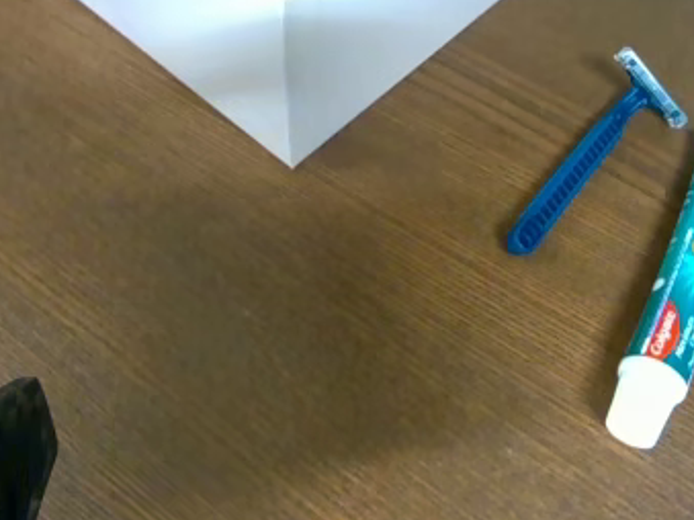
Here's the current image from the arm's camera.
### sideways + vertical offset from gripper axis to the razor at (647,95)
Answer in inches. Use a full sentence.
The alignment correction needed for the razor at (647,95) in the tool frame is 5.0 in to the right and 0.9 in down.

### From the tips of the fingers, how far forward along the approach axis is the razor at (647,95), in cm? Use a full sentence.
The approach-axis offset between the TCP and the razor at (647,95) is 22.2 cm.

